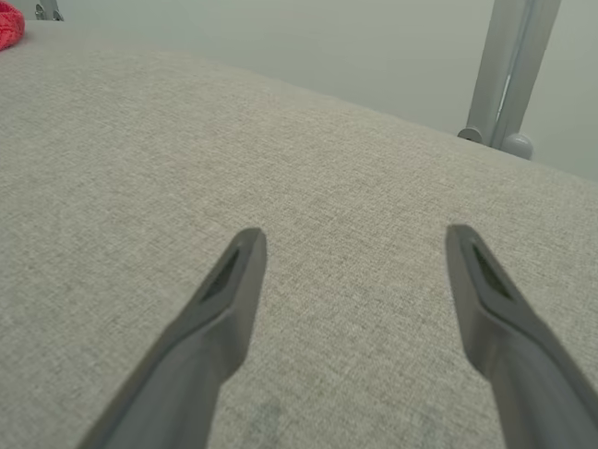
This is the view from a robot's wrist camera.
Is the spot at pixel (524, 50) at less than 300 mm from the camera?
No.

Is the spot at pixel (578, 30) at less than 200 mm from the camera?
No.

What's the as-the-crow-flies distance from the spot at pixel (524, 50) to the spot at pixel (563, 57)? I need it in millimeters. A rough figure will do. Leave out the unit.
46

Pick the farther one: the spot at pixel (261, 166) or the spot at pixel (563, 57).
spot at pixel (563, 57)

